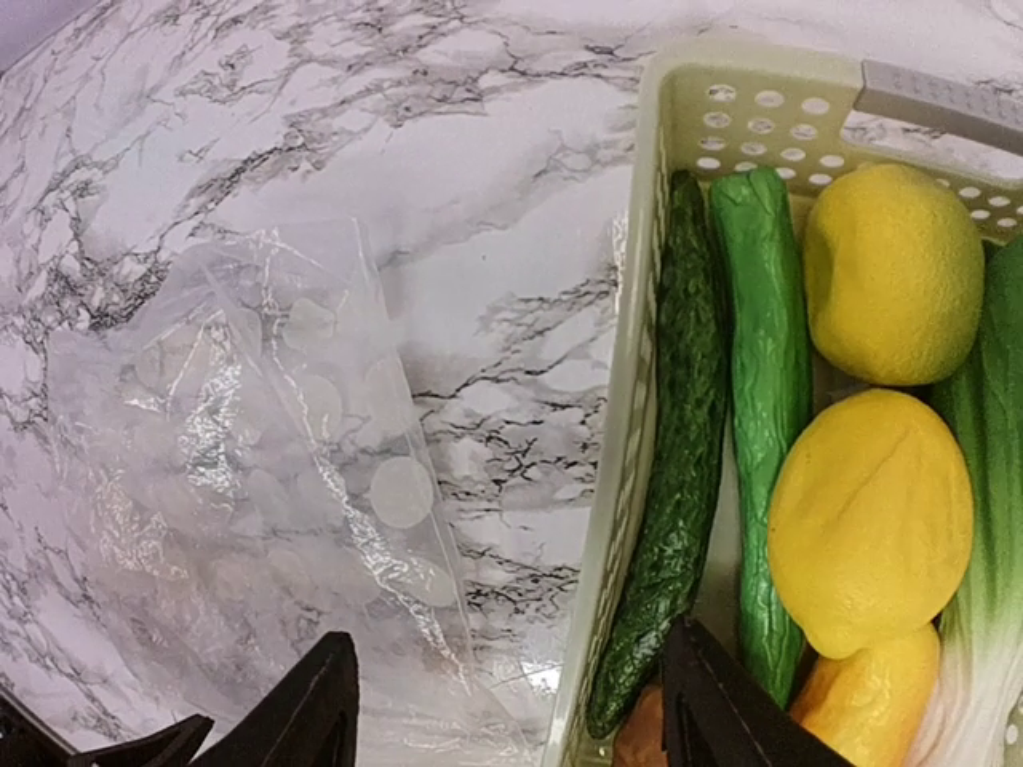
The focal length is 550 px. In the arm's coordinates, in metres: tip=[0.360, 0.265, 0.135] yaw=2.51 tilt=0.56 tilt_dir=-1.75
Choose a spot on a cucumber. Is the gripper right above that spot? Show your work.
Cucumber: pixel (665, 568)
Going straight down, the gripper lands at: (583, 521)
Error right in the image ≈ 0.033 m
Error up in the image ≈ -0.011 m
Image right, in the arm's axes = (cos(yaw), sin(yaw)) = (cos(2.51), sin(2.51)) = (-0.807, 0.590)
Image up, in the arm's axes = (-sin(yaw), cos(yaw)) = (-0.590, -0.807)
Move = error right * image right + error up * image up = 0.033 * (-0.807, 0.590) + (-0.011) * (-0.590, -0.807) = (-0.020, 0.028) m
Goal = tip + move = (0.360, 0.265) + (-0.020, 0.028) = (0.340, 0.293) m
Distance to move = sqrt((-0.020)^2 + 0.028^2) = 0.034 m
Lined up (within 0.02 m)? 0.034 >= 0.02, so no
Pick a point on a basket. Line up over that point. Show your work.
Basket: pixel (726, 104)
Going straight down, the gripper lands at: (583, 521)
Error right in the image ≈ 0.056 m
Error up in the image ≈ 0.139 m
Image right, in the arm's axes = (cos(yaw), sin(yaw)) = (cos(2.51), sin(2.51)) = (-0.807, 0.590)
Image up, in the arm's axes = (-sin(yaw), cos(yaw)) = (-0.590, -0.807)
Move = error right * image right + error up * image up = 0.056 * (-0.807, 0.590) + 0.139 * (-0.590, -0.807) = (-0.127, -0.079) m
Goal = tip + move = (0.360, 0.265) + (-0.127, -0.079) = (0.233, 0.186) m
Distance to move = sqrt((-0.127)^2 + (-0.079)^2) = 0.150 m
Lined up already (within 0.02 m)? 0.150 >= 0.02, so no
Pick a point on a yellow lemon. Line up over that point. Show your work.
Yellow lemon: pixel (892, 251)
Going straight down, the gripper lands at: (583, 521)
Error right in the image ≈ 0.099 m
Error up in the image ≈ 0.088 m
Image right, in the arm's axes = (cos(yaw), sin(yaw)) = (cos(2.51), sin(2.51)) = (-0.807, 0.590)
Image up, in the arm's axes = (-sin(yaw), cos(yaw)) = (-0.590, -0.807)
Move = error right * image right + error up * image up = 0.099 * (-0.807, 0.590) + 0.088 * (-0.590, -0.807) = (-0.132, -0.013) m
Goal = tip + move = (0.360, 0.265) + (-0.132, -0.013) = (0.228, 0.252) m
Distance to move = sqrt((-0.132)^2 + (-0.013)^2) = 0.133 m
Lined up already (within 0.02 m)? 0.133 >= 0.02, so no
